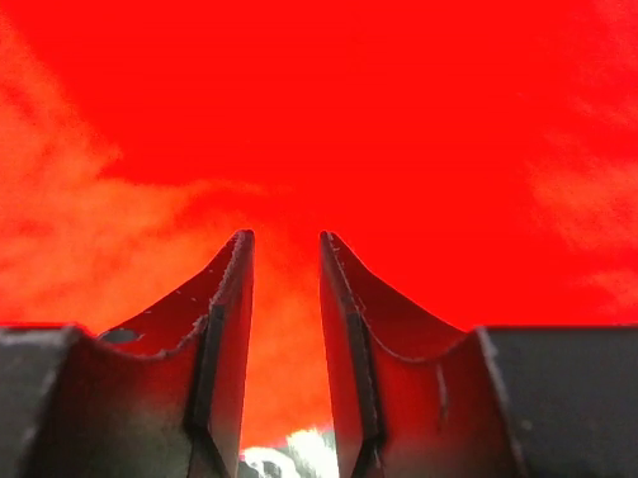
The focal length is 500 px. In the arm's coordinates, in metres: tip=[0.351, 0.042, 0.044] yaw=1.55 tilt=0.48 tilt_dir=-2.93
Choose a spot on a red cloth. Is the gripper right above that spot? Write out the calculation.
Red cloth: pixel (421, 65)
Spot straight below the gripper: (295, 199)
Gap right in the image ≈ 0.039 m
Gap up in the image ≈ 0.048 m
Image right, in the arm's axes = (cos(yaw), sin(yaw)) = (cos(1.55), sin(1.55)) = (0.021, 1.000)
Image up, in the arm's axes = (-sin(yaw), cos(yaw)) = (-1.000, 0.021)
Move = gap right * image right + gap up * image up = 0.039 * (0.021, 1.000) + 0.048 * (-1.000, 0.021) = (-0.047, 0.040) m
Target = tip + move = (0.351, 0.042) + (-0.047, 0.040) = (0.304, 0.082) m
Length of the move = sqrt((-0.047)^2 + 0.040^2) = 0.062 m
Lined up (within 0.02 m)? 0.062 >= 0.02, so no
